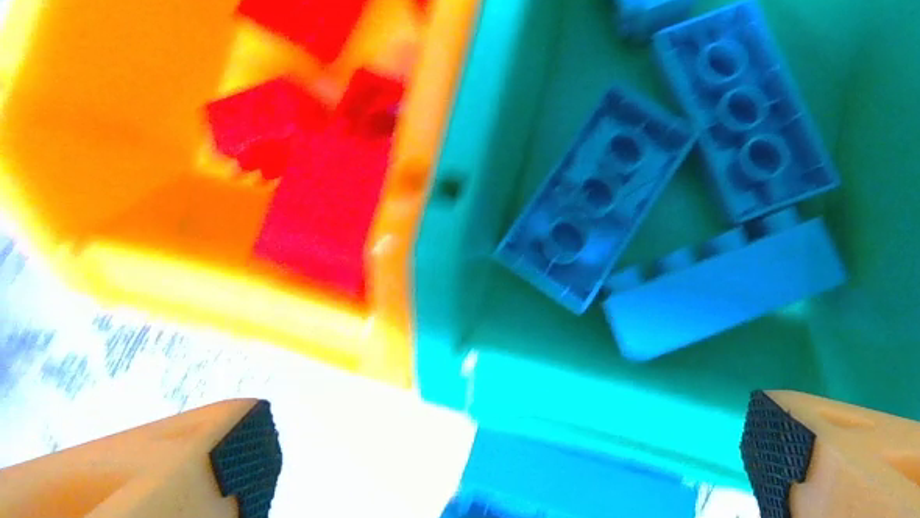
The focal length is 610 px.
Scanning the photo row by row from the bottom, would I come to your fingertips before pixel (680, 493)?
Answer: no
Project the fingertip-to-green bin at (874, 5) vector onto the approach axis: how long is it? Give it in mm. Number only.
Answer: 128
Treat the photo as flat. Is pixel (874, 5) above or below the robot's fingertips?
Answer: above
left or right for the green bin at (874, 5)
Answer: right
